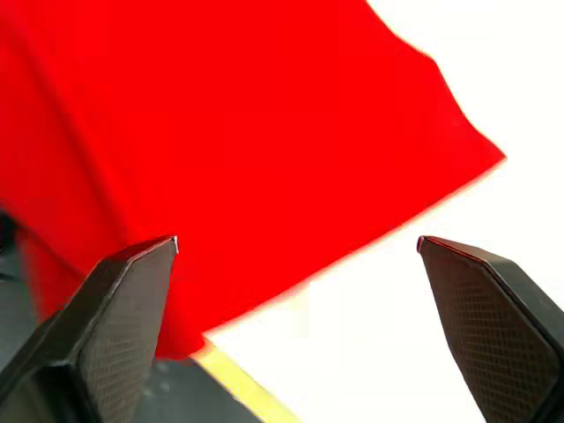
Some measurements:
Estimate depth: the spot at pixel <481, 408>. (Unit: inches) approx. 2.9 inches
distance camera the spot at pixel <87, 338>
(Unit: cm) approx. 5.6 centimeters
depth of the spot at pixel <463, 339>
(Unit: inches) approx. 3.1 inches
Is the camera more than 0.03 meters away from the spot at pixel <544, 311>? yes
